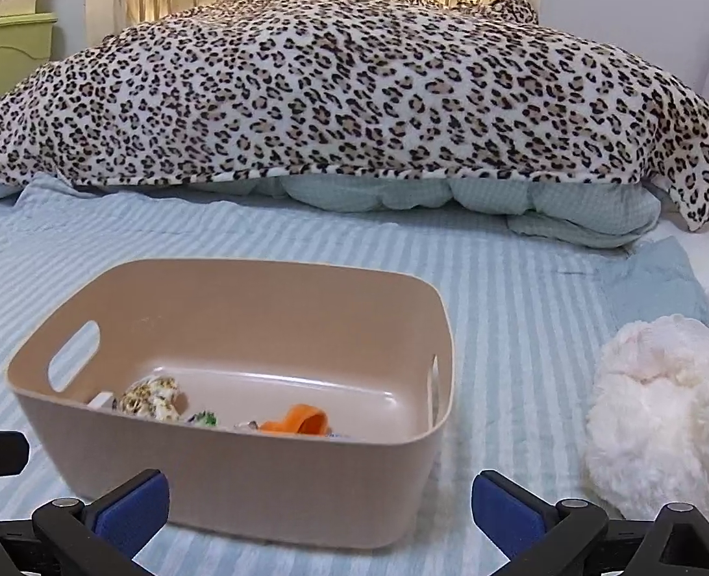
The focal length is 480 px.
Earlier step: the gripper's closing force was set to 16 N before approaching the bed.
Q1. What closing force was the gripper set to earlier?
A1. The gripper's closing force was set to 16 N.

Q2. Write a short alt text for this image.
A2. A beige plastic basket holding a few small items sits on a blue striped bed in front of a robot gripper.

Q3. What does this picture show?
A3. A beige basket with small items inside rests on a blue and white striped bed, with a leopard-print cover behind it, a fluffy white object to the right and gripper fingers at the bottom.

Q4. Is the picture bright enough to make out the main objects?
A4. Yes, it is well lit.

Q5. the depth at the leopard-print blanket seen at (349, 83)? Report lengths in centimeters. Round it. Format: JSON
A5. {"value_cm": 73}

